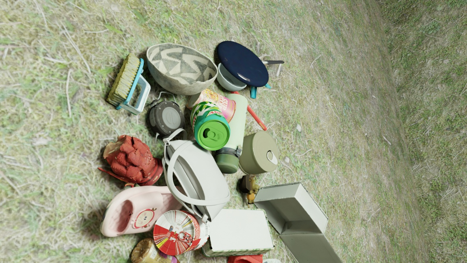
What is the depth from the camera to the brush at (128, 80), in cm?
75.8
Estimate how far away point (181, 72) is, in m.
0.800
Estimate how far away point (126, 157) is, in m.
0.638
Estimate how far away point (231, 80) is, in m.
1.012
